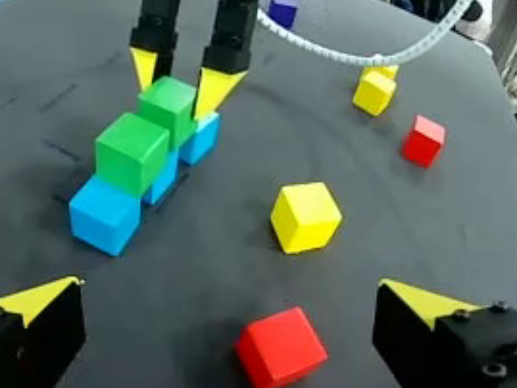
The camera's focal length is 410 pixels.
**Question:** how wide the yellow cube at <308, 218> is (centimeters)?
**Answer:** roughly 4.3cm

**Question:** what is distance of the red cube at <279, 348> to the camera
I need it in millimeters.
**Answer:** roughly 165mm

